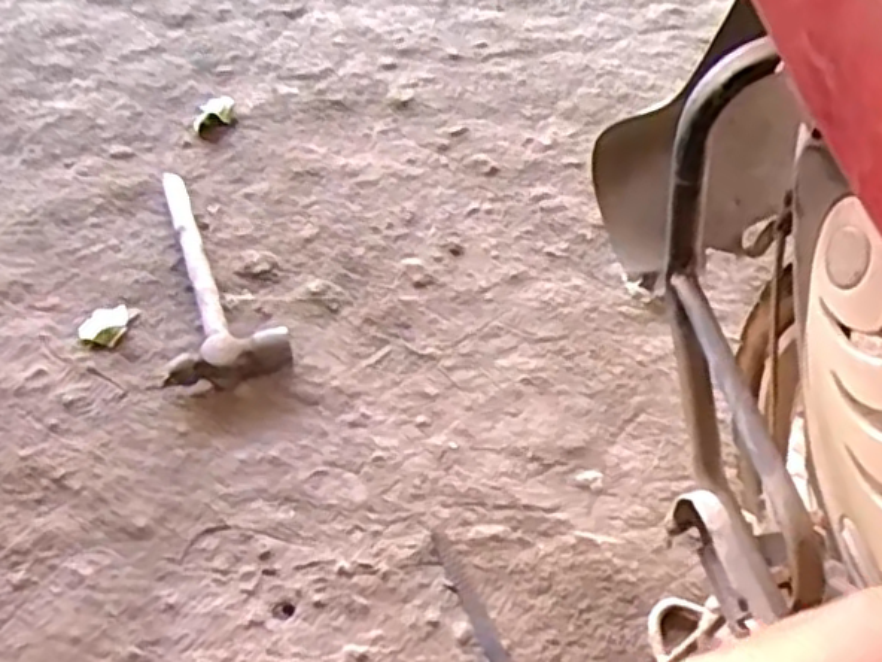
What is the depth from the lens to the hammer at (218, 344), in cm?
101.1
